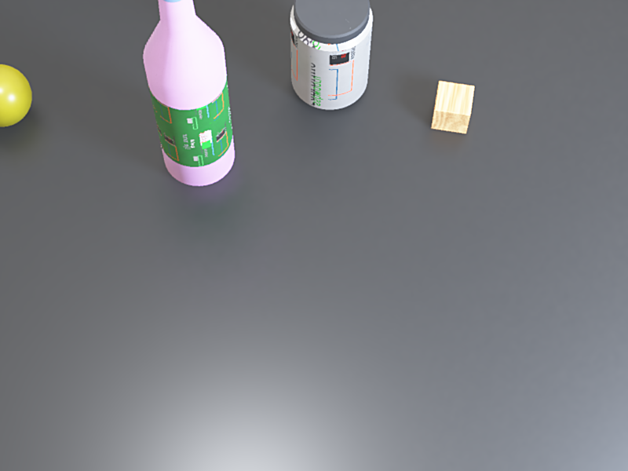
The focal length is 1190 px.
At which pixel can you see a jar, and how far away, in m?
(330, 51), 1.209 m

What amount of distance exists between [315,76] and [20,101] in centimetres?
31.5

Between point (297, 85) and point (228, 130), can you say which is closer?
point (228, 130)

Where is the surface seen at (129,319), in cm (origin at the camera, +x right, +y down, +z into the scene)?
(-18.7, 8.4, 120.0)

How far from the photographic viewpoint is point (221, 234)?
124.3cm

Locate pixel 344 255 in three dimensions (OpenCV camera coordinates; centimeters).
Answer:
(3.1, 2.1, 123.3)

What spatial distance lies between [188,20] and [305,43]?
18.9cm

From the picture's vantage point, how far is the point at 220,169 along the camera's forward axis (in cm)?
125.7

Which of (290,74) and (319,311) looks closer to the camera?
(319,311)

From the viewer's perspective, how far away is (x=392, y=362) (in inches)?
46.49

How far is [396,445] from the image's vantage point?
3.749 ft

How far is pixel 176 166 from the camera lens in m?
1.245

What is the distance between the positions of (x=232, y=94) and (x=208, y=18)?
10.9 centimetres

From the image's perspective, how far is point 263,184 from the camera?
1270 millimetres

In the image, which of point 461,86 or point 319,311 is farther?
point 461,86

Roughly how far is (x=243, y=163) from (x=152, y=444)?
0.322m

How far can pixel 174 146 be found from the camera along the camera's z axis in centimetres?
120.4

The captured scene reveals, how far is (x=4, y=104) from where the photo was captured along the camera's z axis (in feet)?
4.101
